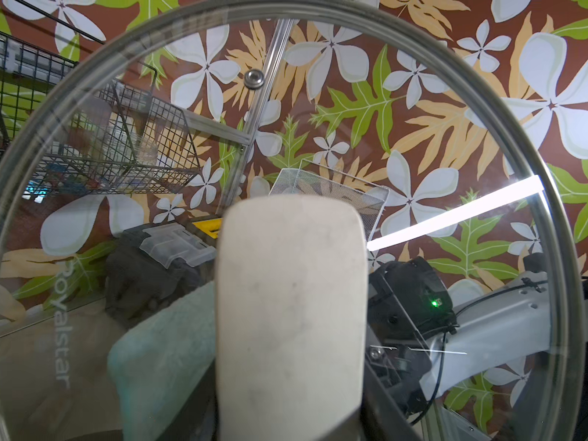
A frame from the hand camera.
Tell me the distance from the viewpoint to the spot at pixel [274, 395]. Approximately 0.062 m.
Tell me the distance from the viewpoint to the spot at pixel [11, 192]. Approximately 0.127 m.
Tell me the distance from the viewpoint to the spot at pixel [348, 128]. Approximately 0.669 m.
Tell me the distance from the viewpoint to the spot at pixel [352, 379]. Approximately 0.066 m.
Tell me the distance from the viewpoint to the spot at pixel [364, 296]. Approximately 0.065 m.
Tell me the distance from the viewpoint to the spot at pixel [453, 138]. Approximately 0.576 m.
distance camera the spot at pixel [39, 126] Approximately 0.128 m.
